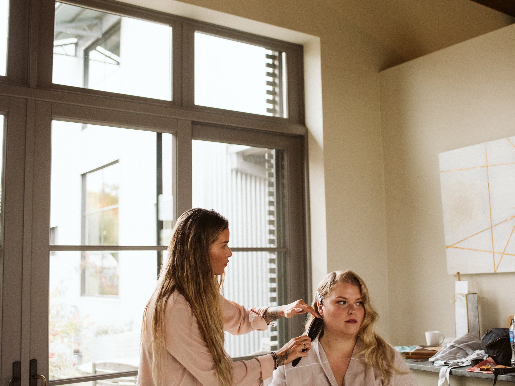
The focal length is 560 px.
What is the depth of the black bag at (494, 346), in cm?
281.1
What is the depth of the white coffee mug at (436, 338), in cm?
342.8
